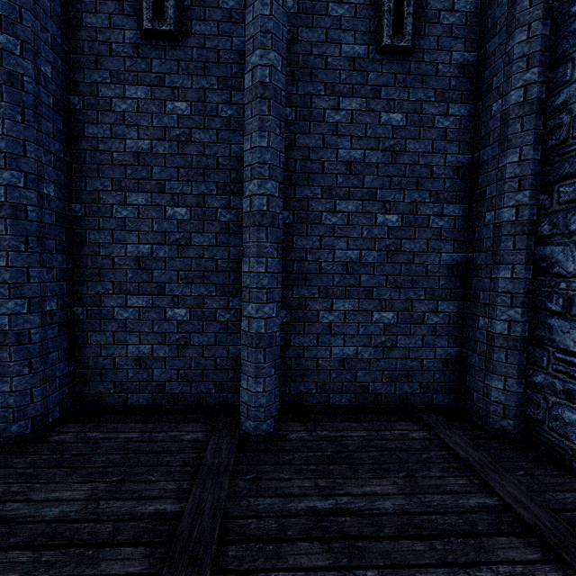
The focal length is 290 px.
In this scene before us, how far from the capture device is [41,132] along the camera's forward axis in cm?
360

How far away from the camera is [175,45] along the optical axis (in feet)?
13.5

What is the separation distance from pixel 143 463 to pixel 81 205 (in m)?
3.57

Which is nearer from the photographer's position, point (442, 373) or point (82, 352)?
point (82, 352)

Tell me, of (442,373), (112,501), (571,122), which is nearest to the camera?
(112,501)

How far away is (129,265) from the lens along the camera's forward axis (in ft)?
14.0

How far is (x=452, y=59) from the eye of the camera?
4.32 m

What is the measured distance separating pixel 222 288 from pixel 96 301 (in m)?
1.85

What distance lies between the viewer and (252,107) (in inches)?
137

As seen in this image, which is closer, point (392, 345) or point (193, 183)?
point (193, 183)

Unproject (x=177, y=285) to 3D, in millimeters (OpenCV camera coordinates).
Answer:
(-1649, -34, 4309)

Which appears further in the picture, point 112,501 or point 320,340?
point 320,340

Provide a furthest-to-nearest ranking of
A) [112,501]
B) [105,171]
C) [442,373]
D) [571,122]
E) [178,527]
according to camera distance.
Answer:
1. [442,373]
2. [105,171]
3. [571,122]
4. [112,501]
5. [178,527]

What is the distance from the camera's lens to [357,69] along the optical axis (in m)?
4.26

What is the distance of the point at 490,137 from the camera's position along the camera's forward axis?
4.09 meters

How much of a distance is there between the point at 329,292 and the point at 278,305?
3.49ft

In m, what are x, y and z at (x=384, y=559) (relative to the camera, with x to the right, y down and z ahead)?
(0.73, 2.05, 2.18)

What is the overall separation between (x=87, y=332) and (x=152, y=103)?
3477 mm

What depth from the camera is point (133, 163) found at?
417 centimetres

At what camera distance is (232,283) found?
4348mm

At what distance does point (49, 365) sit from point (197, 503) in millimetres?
2777

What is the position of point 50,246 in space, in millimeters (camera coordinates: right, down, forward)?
(-3115, -550, 3783)

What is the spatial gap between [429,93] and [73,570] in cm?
655
